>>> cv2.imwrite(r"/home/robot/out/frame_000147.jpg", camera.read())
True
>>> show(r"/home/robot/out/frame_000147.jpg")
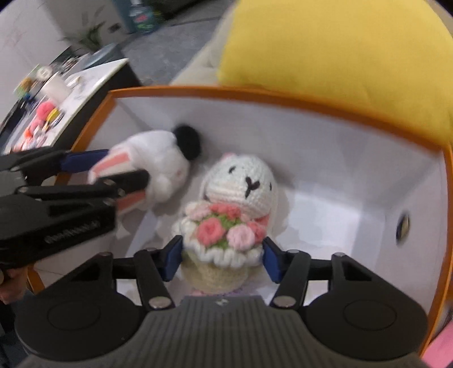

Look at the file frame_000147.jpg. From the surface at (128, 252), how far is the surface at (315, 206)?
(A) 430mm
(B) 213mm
B
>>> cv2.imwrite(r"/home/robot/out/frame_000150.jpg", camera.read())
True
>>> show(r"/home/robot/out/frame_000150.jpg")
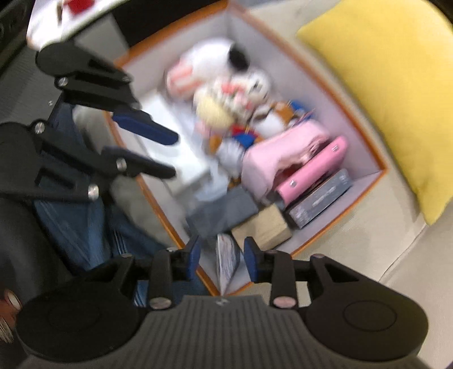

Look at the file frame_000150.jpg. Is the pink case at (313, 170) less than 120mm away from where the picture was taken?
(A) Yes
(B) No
B
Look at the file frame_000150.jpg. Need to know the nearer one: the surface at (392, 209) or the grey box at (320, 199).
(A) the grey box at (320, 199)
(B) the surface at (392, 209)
A
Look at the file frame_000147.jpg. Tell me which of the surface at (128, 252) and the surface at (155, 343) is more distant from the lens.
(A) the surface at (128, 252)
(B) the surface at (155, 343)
A
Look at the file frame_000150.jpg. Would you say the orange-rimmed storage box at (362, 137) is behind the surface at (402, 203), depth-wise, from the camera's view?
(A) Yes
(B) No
B
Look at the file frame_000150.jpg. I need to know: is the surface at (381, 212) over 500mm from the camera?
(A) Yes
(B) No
B
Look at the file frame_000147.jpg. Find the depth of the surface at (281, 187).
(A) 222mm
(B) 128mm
A
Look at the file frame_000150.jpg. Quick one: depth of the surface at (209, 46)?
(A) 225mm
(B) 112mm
A
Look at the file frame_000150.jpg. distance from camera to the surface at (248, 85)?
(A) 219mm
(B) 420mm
A
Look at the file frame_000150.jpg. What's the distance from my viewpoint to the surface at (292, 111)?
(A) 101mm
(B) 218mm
B
